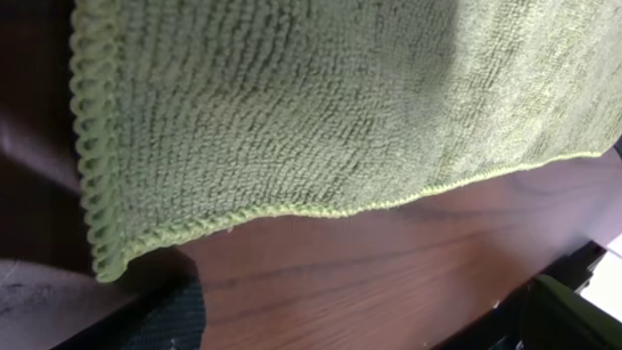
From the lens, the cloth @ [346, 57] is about 85 mm away.
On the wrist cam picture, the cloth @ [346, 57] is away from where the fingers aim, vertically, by 50 mm up.
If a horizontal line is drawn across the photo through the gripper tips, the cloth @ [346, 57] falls above it.
